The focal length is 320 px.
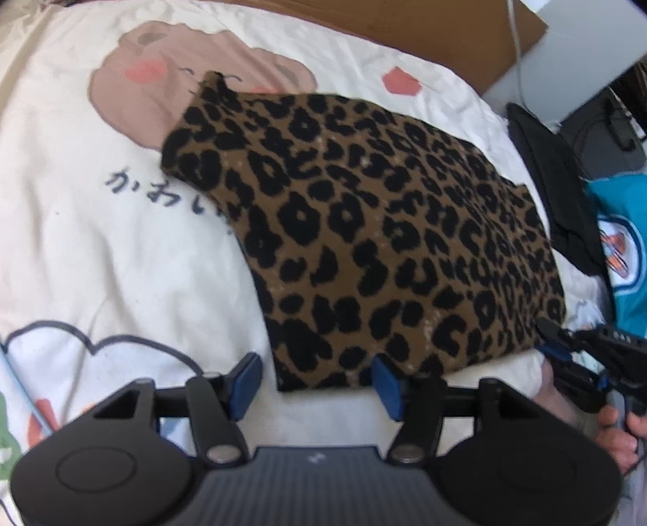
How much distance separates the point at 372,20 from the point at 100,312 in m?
0.520

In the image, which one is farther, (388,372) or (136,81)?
(136,81)

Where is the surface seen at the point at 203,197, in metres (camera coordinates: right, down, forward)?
(-0.071, -0.040, 0.176)

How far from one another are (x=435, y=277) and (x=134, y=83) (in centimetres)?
26.5

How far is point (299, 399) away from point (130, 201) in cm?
14.8

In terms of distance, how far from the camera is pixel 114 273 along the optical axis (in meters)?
0.139

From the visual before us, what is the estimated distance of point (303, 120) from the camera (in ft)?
0.660

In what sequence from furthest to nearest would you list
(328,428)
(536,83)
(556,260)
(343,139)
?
(536,83) → (556,260) → (343,139) → (328,428)

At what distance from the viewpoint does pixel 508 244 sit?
0.784 feet

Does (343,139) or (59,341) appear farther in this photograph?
(343,139)

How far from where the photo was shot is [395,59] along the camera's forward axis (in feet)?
1.195

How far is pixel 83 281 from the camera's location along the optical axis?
0.129m

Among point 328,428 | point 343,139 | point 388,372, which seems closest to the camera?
point 388,372

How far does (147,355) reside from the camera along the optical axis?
0.131m

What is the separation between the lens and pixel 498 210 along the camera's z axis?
25.6 cm

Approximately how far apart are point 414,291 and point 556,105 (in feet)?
1.946

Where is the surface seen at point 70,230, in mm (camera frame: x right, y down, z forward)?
(-143, -22, 134)

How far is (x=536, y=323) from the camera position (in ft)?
0.797

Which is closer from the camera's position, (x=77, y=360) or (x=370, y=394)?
(x=77, y=360)

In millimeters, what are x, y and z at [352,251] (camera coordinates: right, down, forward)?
(16, -6, 169)

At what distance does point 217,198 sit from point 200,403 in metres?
0.118

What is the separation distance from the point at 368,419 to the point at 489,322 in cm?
10.6

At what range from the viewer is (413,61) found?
376 mm
